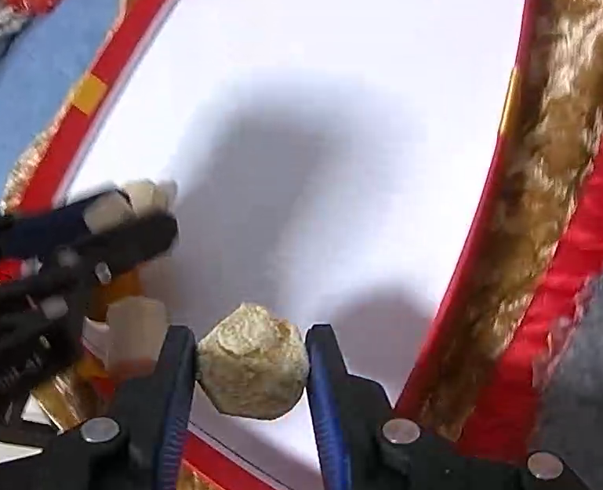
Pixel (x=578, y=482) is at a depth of 0.07 m.
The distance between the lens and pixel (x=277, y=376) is 0.11 m.
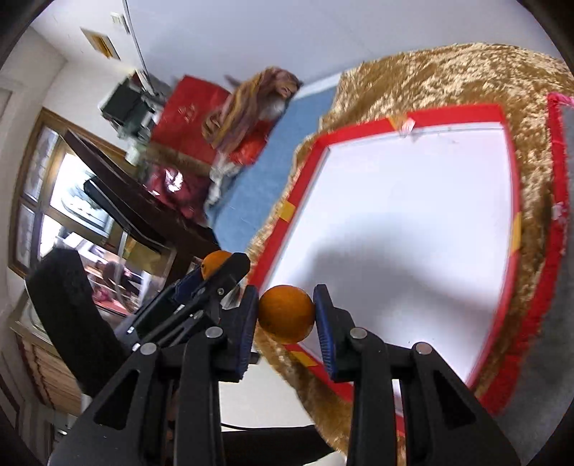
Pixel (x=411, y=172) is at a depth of 0.18 m.
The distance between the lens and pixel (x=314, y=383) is 0.17 m.
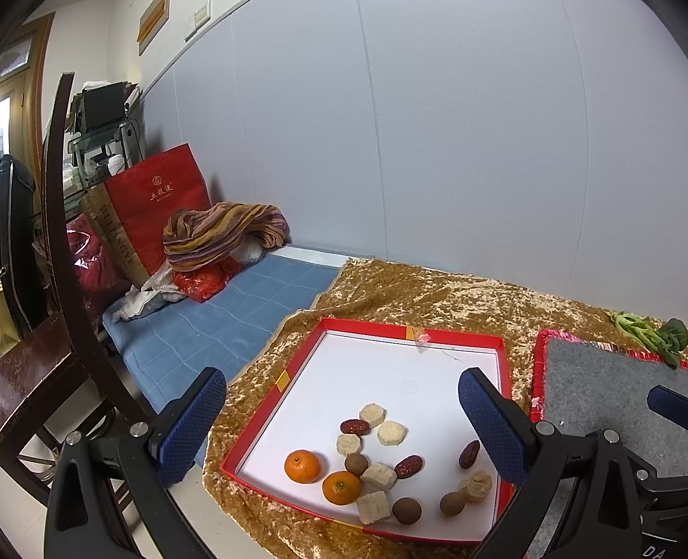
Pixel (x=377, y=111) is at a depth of 0.45 m.
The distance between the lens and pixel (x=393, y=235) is 0.55 m.
